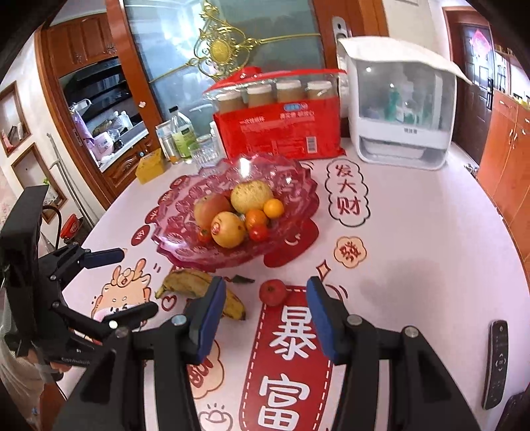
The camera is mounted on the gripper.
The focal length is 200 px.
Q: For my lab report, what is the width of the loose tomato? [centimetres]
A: 3.6
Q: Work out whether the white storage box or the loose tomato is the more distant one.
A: white storage box
